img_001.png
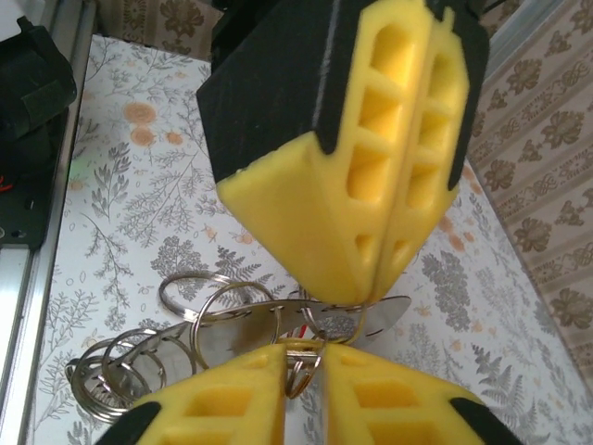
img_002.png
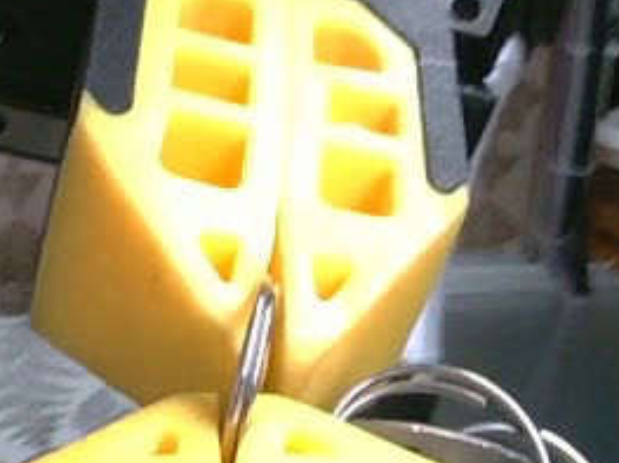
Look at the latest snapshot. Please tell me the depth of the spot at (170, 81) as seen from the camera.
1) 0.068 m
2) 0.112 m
2

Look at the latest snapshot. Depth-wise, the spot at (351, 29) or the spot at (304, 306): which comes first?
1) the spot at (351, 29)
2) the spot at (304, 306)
2

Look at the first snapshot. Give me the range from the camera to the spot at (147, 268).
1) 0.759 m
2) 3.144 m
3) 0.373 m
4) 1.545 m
3

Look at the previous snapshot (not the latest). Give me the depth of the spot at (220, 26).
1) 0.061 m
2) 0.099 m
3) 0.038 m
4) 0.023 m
2

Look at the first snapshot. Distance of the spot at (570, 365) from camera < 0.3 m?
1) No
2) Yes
1

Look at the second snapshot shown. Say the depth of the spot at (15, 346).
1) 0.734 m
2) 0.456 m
1

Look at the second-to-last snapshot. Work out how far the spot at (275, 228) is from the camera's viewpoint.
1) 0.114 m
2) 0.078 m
2

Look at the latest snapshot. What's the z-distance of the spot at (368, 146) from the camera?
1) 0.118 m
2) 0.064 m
1

